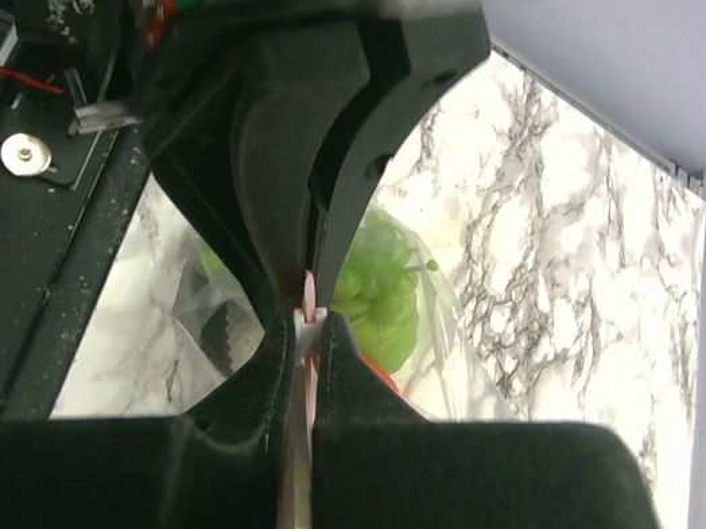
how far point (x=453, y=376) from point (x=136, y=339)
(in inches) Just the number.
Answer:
11.3
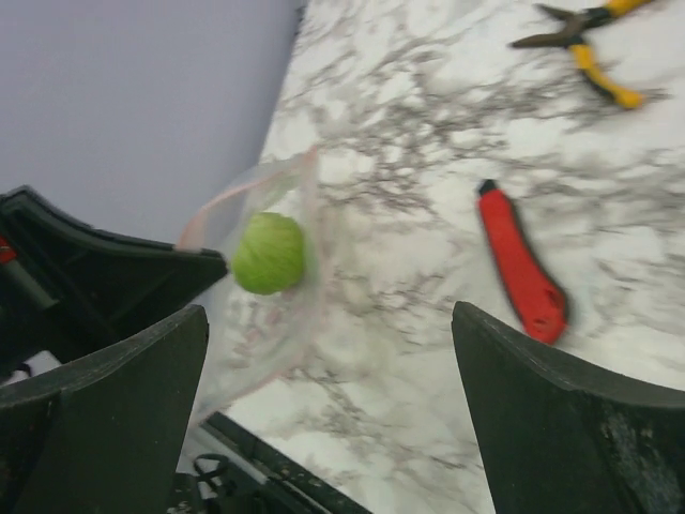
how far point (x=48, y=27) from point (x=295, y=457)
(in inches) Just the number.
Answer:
24.1
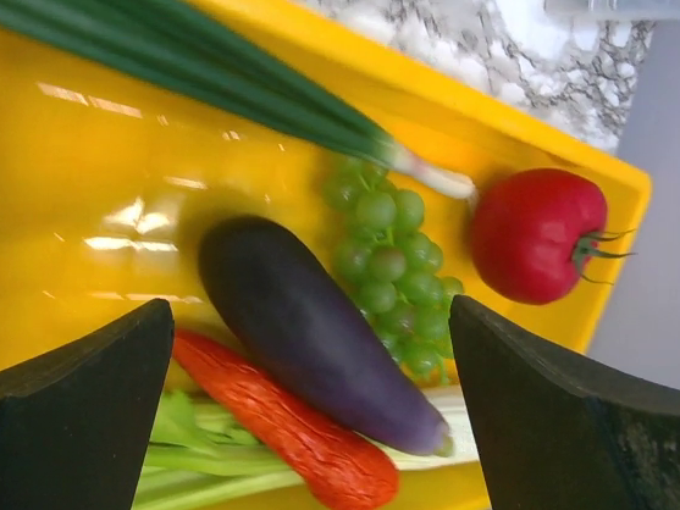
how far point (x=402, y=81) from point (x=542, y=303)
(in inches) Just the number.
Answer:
6.8
